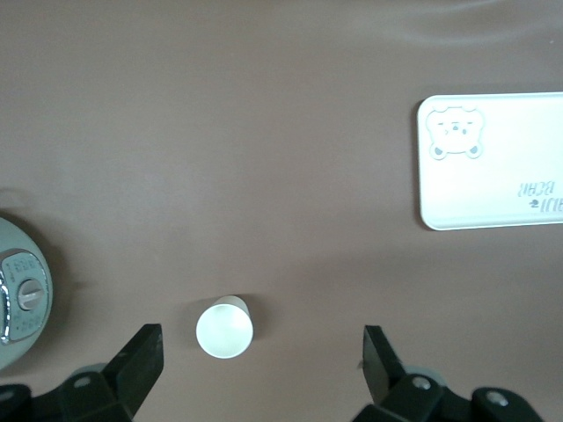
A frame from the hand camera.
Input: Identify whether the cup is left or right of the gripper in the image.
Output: Left
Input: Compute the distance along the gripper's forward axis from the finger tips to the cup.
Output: 0.299 m
